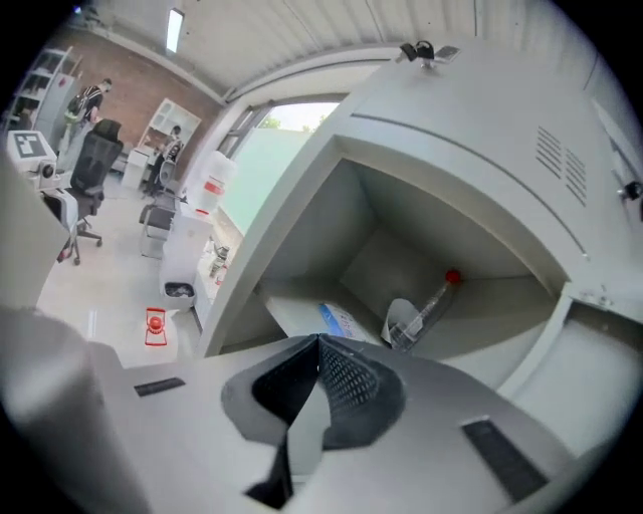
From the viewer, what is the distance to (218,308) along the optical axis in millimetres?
181

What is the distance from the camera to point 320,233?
11.10 inches

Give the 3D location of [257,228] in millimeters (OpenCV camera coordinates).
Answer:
(-72, -34, 160)

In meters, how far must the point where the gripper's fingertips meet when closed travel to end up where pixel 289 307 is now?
0.12

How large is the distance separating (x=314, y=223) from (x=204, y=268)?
1.43m

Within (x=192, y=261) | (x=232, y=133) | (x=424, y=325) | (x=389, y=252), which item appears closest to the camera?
(x=424, y=325)

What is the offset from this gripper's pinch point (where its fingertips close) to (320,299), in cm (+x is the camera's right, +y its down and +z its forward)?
(0.5, 3.2, 19.9)

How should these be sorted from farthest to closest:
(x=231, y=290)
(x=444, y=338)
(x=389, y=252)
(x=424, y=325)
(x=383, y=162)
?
(x=389, y=252), (x=424, y=325), (x=444, y=338), (x=231, y=290), (x=383, y=162)

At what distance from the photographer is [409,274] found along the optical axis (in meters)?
0.39

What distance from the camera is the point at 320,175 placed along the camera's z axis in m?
0.15

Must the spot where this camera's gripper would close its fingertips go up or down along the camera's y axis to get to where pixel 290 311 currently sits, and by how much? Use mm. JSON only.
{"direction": "down", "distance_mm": 24}

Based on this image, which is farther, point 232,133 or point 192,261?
point 232,133

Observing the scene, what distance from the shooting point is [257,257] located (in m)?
0.17

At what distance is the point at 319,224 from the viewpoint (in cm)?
26.2

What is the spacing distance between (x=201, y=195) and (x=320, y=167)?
1.21m

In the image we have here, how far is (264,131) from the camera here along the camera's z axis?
1586 millimetres

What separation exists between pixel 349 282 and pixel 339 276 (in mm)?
39

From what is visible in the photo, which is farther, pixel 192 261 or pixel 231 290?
pixel 192 261

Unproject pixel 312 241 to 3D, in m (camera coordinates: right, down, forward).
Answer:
(-0.017, -0.032, 0.279)

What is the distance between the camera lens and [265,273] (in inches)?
9.36

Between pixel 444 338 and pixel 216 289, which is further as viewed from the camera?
pixel 216 289

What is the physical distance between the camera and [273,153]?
1.39 m

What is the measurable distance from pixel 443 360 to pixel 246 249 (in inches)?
12.55

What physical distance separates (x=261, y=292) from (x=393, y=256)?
0.37 meters

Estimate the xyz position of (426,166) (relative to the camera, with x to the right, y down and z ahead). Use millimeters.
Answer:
(80, -71, 92)

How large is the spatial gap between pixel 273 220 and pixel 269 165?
1626 millimetres

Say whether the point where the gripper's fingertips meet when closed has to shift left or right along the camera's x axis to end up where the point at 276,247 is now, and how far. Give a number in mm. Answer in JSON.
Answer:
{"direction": "left", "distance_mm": 46}
